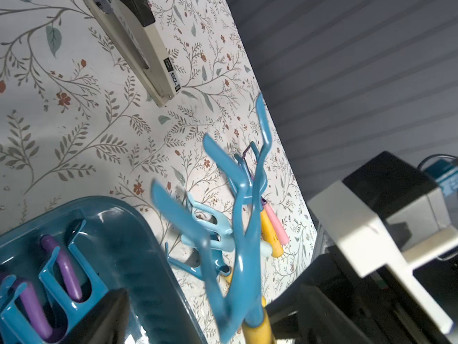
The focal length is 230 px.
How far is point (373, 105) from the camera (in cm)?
56.2
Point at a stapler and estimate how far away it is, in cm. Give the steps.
Location: (136, 37)
Endpoints: (116, 48), (155, 20)
Apparent size = √((155 − 116)² + (48 − 20)²) = 48 px
Real size ≈ 5.8 cm
Depth = focal length × real size / apparent size = 230 × 5.8 / 48 = 27.8 cm
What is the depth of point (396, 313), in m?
0.143
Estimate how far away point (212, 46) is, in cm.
47.8
